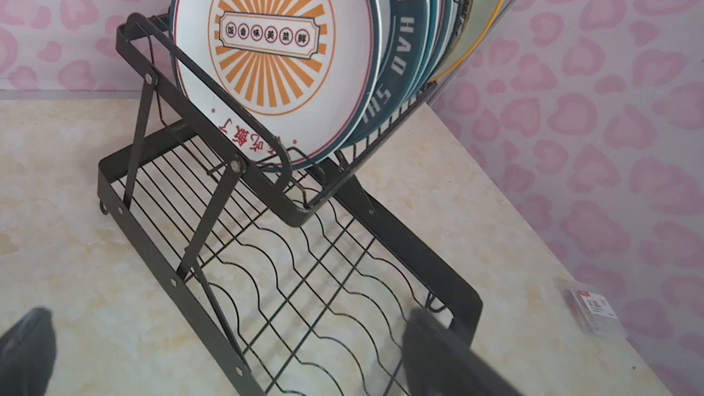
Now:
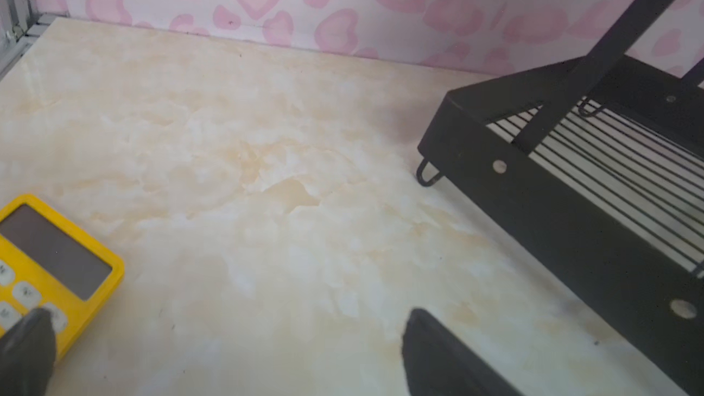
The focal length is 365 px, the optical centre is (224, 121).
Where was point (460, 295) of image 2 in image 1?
[101, 289]
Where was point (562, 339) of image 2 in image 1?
[153, 298]
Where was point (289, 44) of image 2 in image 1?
[37, 88]
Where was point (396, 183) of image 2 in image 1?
[85, 216]
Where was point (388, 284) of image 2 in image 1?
[54, 296]
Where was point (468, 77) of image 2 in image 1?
hidden
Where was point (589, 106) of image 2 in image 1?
hidden
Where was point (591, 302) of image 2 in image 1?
[158, 279]
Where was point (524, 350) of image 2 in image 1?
[128, 312]
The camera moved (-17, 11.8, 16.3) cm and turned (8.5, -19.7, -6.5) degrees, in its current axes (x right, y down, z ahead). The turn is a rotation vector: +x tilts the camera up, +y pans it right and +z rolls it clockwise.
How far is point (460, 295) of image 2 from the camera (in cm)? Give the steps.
Match in image 1: (101, 289)
Lens distortion: small, but non-square pixels can throw off triangulation
Estimated depth: about 23.1 cm
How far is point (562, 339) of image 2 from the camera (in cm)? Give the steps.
Match in image 1: (153, 298)
Lens distortion: small, but non-square pixels can throw off triangulation
Estimated depth: about 21.8 cm
